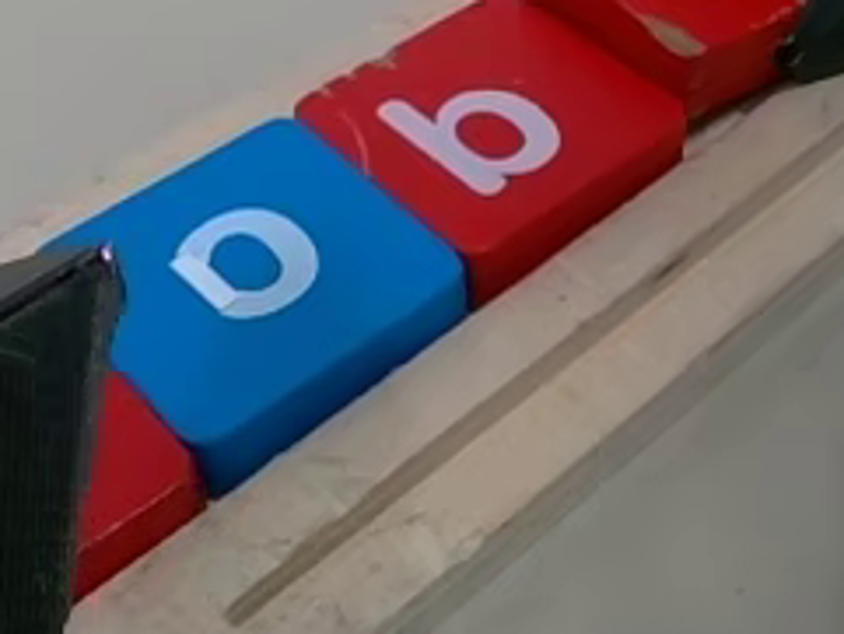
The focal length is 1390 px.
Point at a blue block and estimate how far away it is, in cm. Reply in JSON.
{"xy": [285, 288], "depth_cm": 13.1}
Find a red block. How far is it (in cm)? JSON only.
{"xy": [495, 124], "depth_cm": 14.6}
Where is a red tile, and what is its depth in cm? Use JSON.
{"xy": [145, 492], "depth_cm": 11.6}
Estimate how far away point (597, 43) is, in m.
0.15
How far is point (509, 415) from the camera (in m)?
0.13
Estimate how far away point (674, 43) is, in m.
0.15
